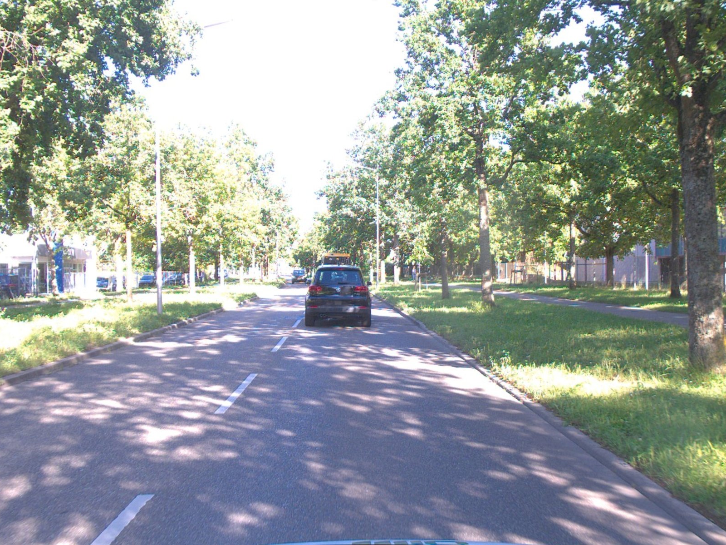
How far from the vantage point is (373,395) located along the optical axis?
9067 millimetres

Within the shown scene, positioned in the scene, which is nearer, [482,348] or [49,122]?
[482,348]

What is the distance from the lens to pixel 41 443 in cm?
669

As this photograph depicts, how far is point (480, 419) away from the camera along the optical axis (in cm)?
765

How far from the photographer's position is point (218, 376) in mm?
10722

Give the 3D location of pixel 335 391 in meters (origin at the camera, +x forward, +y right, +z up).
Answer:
(9.34, -0.35, -1.44)

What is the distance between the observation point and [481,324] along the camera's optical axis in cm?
1876

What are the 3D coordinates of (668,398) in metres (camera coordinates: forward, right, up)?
(7.70, 3.22, -1.26)

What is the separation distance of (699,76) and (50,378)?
10.1m

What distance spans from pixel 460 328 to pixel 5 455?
12.4 metres

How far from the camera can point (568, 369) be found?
33.2 feet

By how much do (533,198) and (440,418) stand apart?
3381cm

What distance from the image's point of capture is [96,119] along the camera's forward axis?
17791 mm

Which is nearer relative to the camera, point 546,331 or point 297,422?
point 297,422

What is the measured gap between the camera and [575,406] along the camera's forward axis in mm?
7686

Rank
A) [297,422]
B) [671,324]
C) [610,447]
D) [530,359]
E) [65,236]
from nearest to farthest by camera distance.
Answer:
[610,447]
[297,422]
[530,359]
[671,324]
[65,236]

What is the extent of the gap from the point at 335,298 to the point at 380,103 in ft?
22.3

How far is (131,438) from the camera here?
6.82 metres

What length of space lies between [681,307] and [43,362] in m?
18.0

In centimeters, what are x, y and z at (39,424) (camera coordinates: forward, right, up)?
(763, -335, -150)

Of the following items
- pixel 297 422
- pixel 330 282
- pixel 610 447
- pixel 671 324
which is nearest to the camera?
pixel 610 447

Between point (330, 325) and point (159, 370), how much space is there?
8705mm

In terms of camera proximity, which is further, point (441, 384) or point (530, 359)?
point (530, 359)
